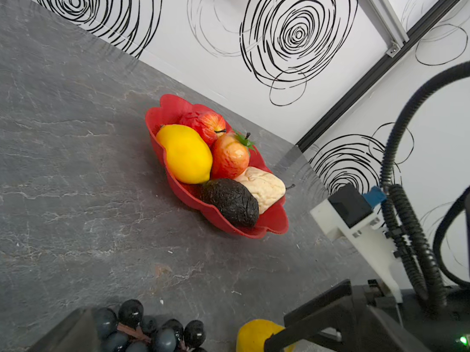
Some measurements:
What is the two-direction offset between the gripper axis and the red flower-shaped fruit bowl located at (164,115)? 87 millimeters to the left, 45 millimeters down
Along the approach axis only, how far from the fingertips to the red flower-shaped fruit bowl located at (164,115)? 331 millimeters
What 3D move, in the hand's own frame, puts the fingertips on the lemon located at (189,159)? 45 millimeters to the left, 77 millimeters down, 262 millimeters forward
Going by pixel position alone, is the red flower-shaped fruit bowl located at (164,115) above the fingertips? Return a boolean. True
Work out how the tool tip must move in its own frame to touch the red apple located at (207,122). 26 millimeters to the left, 55 millimeters down, 329 millimeters forward
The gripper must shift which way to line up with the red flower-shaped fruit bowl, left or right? Left
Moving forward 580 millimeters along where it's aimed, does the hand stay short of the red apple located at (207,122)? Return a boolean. False
